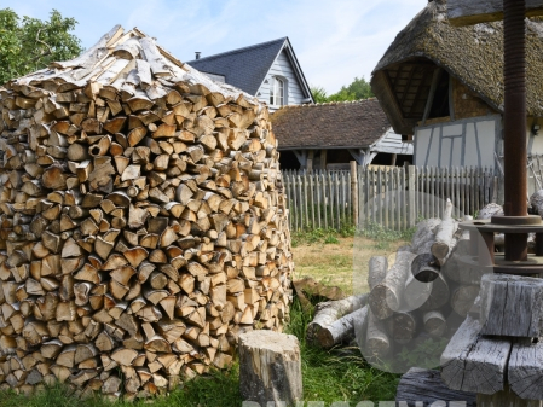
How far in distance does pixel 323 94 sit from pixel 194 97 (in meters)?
37.1

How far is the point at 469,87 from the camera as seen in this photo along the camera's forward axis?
1290cm

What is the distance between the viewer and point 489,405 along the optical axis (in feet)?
8.57

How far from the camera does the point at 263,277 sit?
4605 mm

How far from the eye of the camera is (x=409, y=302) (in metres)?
4.56

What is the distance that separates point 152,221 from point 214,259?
534 millimetres

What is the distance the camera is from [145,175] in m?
3.93

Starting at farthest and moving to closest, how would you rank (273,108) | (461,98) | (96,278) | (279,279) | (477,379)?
(273,108) → (461,98) → (279,279) → (96,278) → (477,379)

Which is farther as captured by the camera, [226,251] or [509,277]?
[226,251]

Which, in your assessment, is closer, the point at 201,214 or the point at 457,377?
the point at 457,377

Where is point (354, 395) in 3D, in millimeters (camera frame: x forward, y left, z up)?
(4083, -581, -1344)

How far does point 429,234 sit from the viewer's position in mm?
5135

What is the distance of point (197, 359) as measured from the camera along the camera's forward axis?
411 centimetres

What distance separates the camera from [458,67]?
42.8ft

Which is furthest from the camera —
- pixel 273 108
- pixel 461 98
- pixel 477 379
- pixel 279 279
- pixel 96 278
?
pixel 273 108

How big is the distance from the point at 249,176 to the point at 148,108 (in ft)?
3.23

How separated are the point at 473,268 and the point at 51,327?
2997 millimetres

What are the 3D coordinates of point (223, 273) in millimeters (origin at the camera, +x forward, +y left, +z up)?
(4165, 350, -505)

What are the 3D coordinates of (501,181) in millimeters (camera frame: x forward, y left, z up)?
(13212, -5108, 485)

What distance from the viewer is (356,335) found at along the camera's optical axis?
15.6ft

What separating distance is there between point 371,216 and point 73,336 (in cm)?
954

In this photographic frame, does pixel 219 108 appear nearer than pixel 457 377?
No

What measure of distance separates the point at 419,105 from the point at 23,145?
13.5 meters
